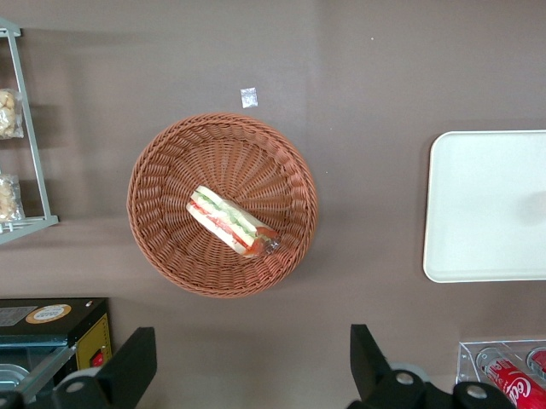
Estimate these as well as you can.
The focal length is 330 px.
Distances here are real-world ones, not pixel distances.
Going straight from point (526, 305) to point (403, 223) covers 0.29 m.
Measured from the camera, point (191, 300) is 0.60 m away.
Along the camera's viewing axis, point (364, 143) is 0.55 m out.
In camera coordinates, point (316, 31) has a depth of 0.52 m.
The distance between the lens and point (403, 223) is 0.58 m.
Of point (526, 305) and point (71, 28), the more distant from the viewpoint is point (526, 305).
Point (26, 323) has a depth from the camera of 0.51 m.
